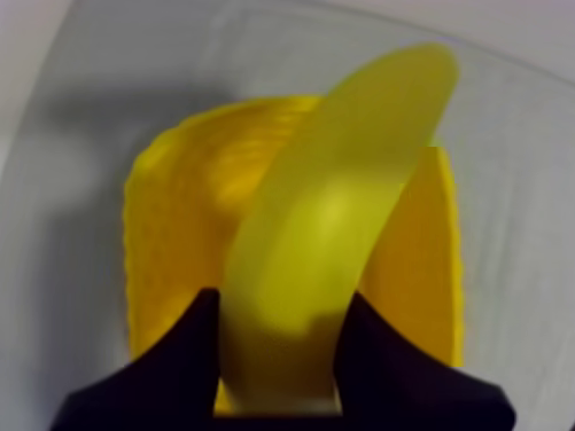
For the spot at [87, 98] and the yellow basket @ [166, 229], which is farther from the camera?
spot at [87, 98]
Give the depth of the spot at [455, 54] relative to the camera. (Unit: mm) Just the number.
374
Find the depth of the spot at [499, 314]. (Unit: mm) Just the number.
346
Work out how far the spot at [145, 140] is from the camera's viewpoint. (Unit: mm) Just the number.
363
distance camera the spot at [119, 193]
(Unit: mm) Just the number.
359
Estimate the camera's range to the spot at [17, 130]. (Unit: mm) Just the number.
368
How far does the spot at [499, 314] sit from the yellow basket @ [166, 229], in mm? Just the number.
280
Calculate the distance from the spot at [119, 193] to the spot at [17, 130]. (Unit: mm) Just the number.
136
